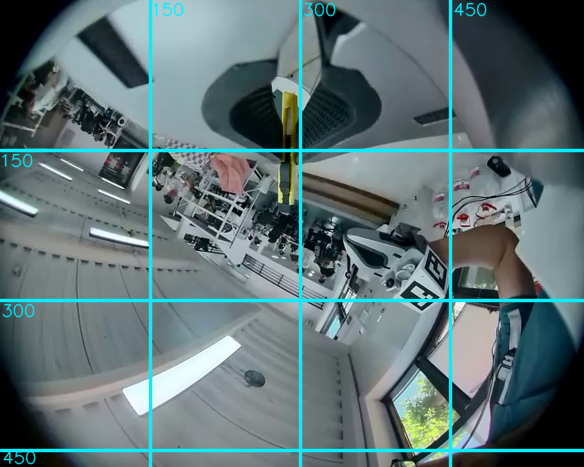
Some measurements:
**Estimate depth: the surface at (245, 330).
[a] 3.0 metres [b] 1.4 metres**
[a]

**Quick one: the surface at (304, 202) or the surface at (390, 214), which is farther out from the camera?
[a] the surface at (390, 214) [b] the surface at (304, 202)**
[b]

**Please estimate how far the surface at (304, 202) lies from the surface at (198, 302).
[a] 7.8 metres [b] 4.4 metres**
[b]

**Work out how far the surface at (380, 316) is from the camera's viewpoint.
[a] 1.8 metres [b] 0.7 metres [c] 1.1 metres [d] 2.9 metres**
[a]

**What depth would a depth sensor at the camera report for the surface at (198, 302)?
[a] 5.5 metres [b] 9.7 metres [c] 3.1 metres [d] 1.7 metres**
[c]

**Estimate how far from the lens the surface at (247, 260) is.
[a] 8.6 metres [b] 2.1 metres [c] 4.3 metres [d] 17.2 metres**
[a]

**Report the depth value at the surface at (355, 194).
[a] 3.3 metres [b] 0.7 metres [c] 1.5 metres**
[a]

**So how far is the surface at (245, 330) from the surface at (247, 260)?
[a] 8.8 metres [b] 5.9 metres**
[b]

